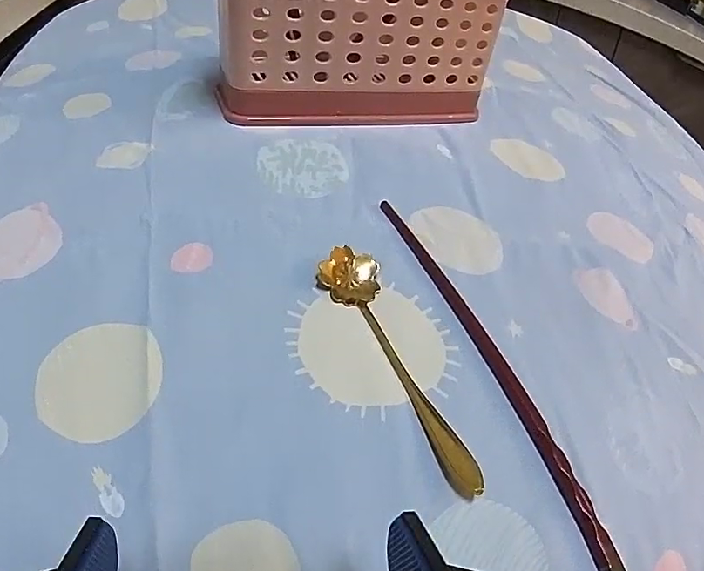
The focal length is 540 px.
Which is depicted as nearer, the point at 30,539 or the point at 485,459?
the point at 30,539

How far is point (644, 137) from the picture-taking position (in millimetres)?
450

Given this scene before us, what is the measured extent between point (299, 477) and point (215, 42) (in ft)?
1.270

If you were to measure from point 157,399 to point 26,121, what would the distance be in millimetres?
252

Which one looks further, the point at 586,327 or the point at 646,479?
the point at 586,327

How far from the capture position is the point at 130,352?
0.194 metres

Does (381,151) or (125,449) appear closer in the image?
(125,449)

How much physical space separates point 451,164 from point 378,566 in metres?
0.244

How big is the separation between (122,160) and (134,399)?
6.35 inches

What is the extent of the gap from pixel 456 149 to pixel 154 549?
0.961 feet

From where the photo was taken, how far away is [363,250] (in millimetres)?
256

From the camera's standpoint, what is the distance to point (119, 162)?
28.0cm

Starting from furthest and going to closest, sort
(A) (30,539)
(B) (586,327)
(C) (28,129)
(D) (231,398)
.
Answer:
1. (C) (28,129)
2. (B) (586,327)
3. (D) (231,398)
4. (A) (30,539)

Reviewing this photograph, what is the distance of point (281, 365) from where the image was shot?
0.202 meters

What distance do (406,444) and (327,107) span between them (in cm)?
22.9

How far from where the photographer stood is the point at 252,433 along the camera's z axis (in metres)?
0.180

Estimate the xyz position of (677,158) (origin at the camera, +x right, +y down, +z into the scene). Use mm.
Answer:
(317, -134, 440)

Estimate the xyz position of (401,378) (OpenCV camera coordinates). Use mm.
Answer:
(20, 36, 208)

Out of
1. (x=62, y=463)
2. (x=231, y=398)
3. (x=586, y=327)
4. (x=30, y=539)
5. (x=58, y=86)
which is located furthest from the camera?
(x=58, y=86)

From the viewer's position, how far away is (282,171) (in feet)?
0.951

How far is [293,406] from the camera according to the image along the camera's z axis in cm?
19.0

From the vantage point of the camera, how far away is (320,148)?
1.021ft

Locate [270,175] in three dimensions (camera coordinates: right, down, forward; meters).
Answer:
(-0.042, -0.061, 0.286)
